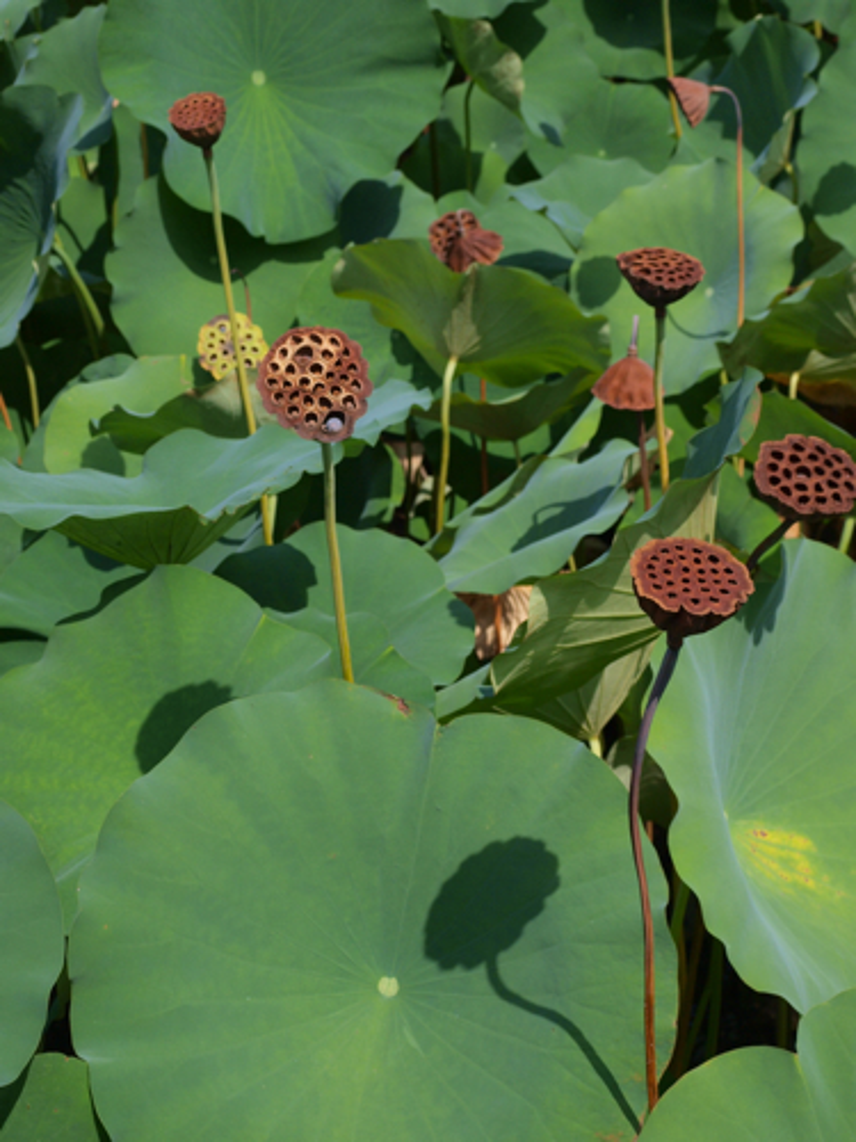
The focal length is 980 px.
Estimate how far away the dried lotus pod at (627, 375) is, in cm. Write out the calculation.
Endpoints: (605, 405), (647, 363)
Real size ≈ 8.4 cm
Size in pixels = sqrt((647 - 605)^2 + (405 - 363)^2) = 59 px
Distance = focal length * real size / size in pixels = 980 * 8.4 / 59 = 139.5 cm
